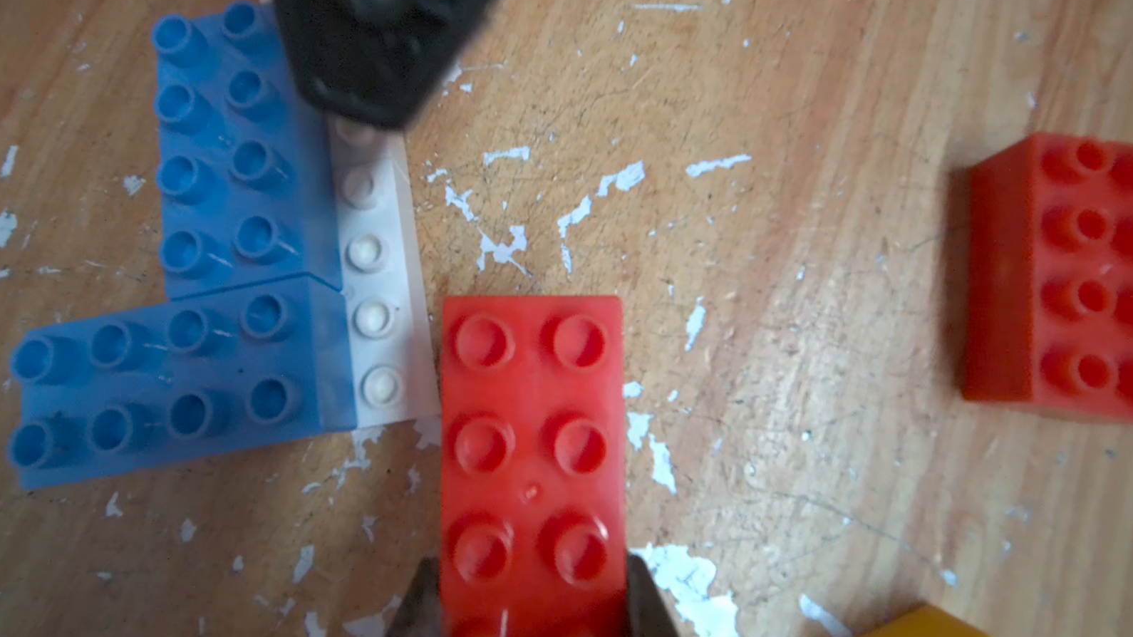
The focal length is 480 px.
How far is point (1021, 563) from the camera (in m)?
0.119
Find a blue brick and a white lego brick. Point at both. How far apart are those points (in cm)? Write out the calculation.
Blue brick: pixel (169, 383), depth ≈ 9.7 cm
White lego brick: pixel (378, 241), depth ≈ 12.0 cm
Offset across the image ≈ 4.7 cm
Depth offset = 12.0 - 9.7 = 2.3 cm
Total distance = sqrt(offset across the image^2 + depth offset^2) = sqrt(4.7^2 + 2.3^2) = 5.2 cm
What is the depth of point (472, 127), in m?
0.144
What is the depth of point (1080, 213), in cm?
11.1
